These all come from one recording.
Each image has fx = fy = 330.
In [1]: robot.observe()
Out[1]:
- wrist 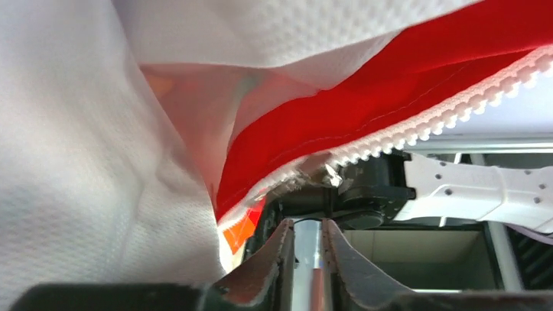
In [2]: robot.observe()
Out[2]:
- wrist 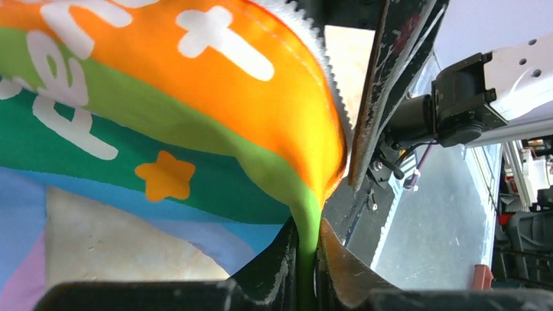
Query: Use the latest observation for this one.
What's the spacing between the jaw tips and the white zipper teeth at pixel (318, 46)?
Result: 7.7 cm
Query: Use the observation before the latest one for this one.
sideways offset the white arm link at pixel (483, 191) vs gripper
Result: 19.0 cm right
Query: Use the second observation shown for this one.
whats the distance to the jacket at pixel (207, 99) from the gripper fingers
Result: 7.6 cm
